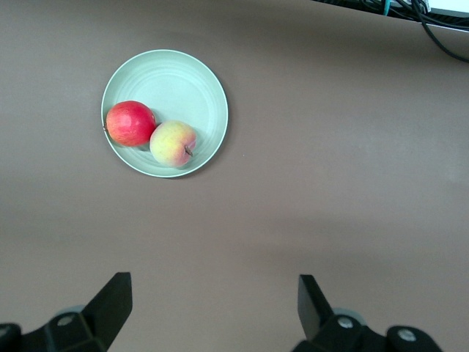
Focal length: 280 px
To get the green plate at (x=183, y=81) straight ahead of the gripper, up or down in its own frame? up
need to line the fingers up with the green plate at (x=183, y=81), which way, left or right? left
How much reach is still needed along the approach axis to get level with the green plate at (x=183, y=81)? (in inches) 15.2
